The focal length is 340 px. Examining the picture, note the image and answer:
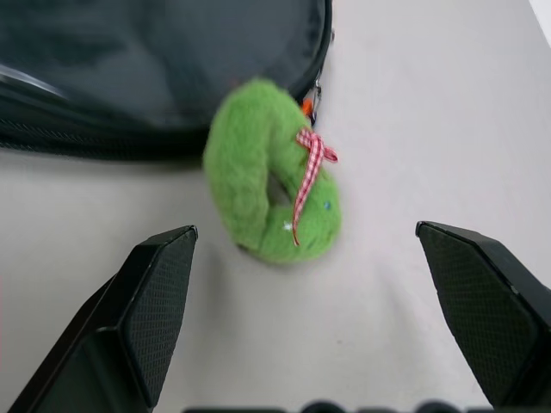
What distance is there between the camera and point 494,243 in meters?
0.08

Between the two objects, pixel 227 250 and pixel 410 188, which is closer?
pixel 227 250

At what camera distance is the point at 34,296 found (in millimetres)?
107

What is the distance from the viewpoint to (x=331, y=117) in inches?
7.43

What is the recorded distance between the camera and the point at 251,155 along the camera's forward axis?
0.399ft

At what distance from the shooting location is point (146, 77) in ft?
0.43

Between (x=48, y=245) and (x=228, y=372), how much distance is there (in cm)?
7.7

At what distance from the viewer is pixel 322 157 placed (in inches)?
5.63

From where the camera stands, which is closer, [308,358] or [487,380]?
[487,380]

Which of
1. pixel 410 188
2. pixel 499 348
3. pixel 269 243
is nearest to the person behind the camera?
pixel 499 348

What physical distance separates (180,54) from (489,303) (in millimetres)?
137

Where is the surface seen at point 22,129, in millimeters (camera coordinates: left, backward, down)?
(86, -116, -26)

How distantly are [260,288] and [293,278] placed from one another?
18 mm

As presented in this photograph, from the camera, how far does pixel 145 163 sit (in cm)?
13.1

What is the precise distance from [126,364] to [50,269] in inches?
2.67

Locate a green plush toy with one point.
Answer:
(271,184)

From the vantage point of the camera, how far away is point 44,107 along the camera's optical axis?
0.11 m

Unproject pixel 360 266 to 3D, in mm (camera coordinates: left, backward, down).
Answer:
(-45, -171, 30)
